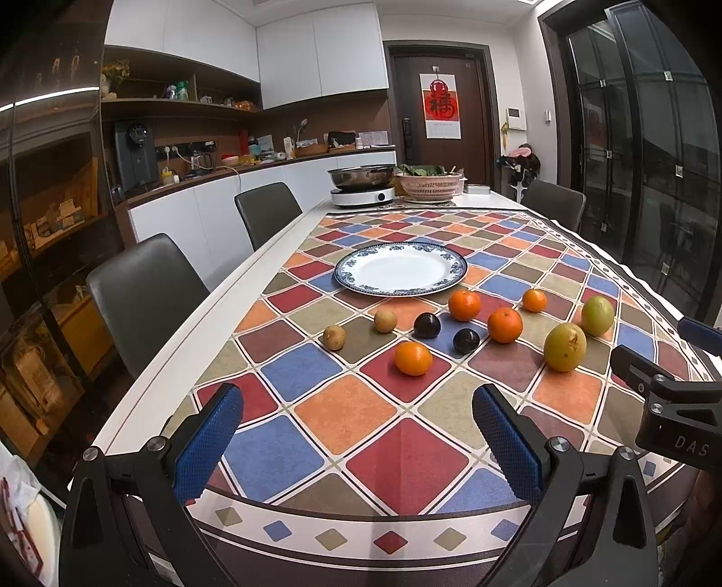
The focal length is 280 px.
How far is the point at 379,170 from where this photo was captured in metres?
0.870

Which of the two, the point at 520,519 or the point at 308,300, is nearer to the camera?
the point at 520,519

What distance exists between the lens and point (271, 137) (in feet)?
6.781

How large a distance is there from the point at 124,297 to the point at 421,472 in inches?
32.32

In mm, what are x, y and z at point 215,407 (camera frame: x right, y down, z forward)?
(-51, 36, 85)

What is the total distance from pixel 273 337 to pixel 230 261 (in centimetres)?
112.3

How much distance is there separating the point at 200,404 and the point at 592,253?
2.544ft

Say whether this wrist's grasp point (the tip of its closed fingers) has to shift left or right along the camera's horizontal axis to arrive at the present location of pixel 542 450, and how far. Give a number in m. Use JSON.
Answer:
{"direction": "right", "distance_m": 0.053}

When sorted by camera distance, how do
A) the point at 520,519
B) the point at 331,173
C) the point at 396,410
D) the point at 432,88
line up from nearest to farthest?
the point at 520,519 → the point at 396,410 → the point at 331,173 → the point at 432,88

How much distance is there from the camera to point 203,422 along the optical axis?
75 mm

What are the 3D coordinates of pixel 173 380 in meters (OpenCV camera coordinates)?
(-0.223, 0.089, 0.273)

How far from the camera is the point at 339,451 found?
0.192m

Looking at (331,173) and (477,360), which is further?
(331,173)

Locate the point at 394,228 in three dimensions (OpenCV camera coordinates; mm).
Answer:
(93, -200, 681)

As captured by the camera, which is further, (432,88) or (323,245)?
(432,88)

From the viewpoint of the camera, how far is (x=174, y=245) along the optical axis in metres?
0.758

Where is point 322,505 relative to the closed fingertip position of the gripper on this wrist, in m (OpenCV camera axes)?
(-0.024, 0.100, 0.022)

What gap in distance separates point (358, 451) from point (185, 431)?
15.1cm

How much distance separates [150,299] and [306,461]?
2.442 feet

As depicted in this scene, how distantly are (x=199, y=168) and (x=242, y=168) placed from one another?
0.978 ft

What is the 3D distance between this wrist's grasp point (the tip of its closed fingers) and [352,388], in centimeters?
12.5

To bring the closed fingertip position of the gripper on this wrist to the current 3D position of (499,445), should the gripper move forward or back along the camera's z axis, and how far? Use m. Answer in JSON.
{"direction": "back", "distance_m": 0.053}

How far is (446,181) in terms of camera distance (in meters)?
0.857

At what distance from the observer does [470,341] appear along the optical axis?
0.257 m

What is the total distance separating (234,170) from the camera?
128.1cm

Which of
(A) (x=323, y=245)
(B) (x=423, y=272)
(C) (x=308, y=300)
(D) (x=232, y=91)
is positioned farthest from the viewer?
(D) (x=232, y=91)

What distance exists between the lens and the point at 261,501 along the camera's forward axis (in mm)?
155
